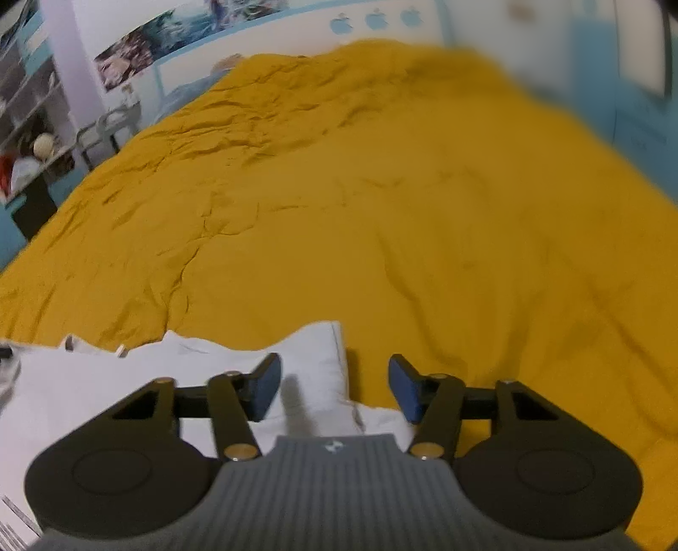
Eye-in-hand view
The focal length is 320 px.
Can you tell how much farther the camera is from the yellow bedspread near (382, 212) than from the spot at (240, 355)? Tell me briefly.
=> by 109 mm
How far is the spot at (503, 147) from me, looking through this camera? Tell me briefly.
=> Roughly 373 mm.
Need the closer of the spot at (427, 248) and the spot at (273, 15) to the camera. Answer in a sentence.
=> The spot at (427, 248) is in front.
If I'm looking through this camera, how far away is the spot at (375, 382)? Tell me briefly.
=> 159 mm from the camera.
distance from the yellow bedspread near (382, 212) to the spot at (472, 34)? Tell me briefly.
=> Estimated: 1607 mm.
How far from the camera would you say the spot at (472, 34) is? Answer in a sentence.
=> That's 1119 mm.
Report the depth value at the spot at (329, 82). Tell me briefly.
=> Maybe 888 mm.
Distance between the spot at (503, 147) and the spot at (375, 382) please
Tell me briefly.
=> 390 mm
